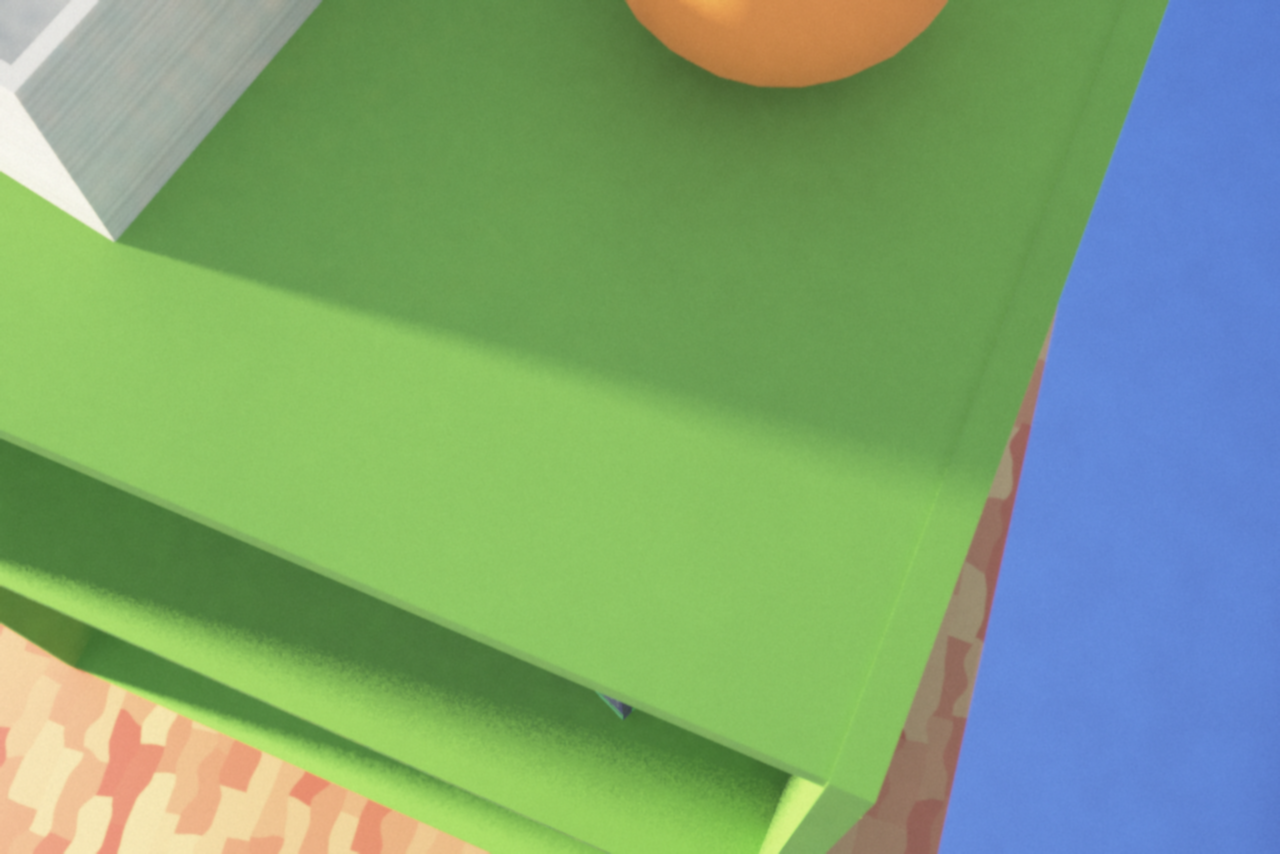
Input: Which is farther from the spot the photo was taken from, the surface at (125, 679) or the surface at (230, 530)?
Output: The surface at (125, 679)
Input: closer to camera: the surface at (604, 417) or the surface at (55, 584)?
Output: The surface at (604, 417)
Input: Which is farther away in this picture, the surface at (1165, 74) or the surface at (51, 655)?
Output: The surface at (1165, 74)
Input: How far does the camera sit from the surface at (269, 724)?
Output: 751 mm
